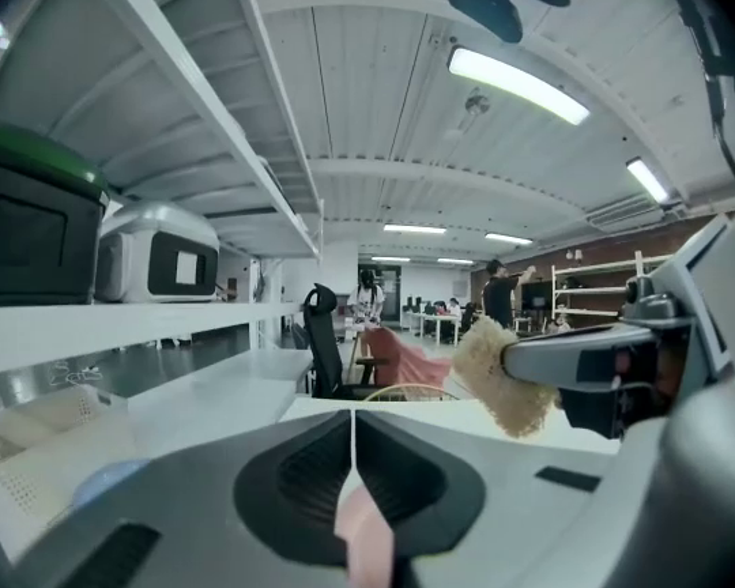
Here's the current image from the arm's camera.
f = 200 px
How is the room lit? Bright ceiling lights
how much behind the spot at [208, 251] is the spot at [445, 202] Close to 2.96m.
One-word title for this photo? Workshop
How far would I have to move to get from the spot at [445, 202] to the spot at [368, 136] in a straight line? Roughly 1.97m in a straight line.
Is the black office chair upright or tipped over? The black office chair is upright.
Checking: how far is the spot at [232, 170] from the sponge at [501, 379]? They're about 0.76m apart.
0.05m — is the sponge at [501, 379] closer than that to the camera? no
